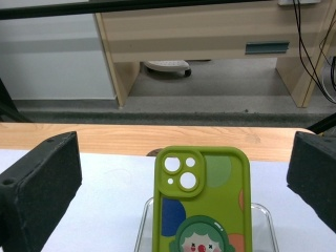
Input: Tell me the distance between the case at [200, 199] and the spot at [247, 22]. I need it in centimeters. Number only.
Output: 119.6
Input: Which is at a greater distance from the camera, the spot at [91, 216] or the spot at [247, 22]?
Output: spot at [247, 22]
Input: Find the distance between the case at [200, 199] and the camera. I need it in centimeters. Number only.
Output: 18.1
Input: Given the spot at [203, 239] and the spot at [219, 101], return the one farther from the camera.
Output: spot at [219, 101]
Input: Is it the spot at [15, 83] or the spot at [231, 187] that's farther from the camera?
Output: spot at [15, 83]
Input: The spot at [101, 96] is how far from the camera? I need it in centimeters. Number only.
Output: 156.1
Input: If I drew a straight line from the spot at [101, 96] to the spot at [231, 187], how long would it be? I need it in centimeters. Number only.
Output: 149.4
